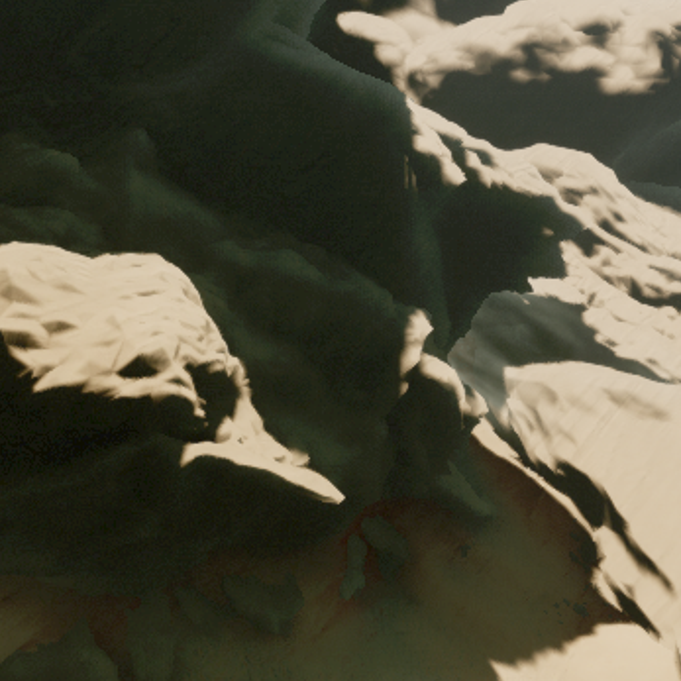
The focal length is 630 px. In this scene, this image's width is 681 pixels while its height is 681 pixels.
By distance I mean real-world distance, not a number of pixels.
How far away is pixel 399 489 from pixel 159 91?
24.8 m

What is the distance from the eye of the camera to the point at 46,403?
14.7 metres

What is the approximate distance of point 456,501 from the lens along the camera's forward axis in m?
39.2

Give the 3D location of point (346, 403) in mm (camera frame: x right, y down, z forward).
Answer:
(95, 2487, 27342)

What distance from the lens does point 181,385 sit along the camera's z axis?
54.8 feet

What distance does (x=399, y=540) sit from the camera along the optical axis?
118 ft

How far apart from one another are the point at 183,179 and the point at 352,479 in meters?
15.7

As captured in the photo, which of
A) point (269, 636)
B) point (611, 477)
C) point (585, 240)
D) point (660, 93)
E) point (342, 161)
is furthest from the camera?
point (660, 93)

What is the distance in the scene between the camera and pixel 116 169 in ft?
78.4

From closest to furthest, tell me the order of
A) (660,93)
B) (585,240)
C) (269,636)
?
(269,636)
(585,240)
(660,93)

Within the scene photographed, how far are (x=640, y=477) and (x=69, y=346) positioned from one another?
40.4 m

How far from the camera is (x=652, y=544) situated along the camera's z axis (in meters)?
41.5

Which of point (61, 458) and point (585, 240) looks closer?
point (61, 458)

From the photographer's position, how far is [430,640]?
33.1m

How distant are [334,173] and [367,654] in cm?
2274

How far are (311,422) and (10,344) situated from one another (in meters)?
12.7

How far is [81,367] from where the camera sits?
1502 centimetres

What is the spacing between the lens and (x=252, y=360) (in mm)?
22662

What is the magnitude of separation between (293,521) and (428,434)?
9.05 m

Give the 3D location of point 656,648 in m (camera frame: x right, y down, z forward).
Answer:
(16.24, 15.79, 37.85)

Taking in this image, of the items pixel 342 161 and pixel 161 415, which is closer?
pixel 161 415

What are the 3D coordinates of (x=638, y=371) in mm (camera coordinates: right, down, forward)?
(23711, 2049, 54979)

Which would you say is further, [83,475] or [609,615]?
[609,615]
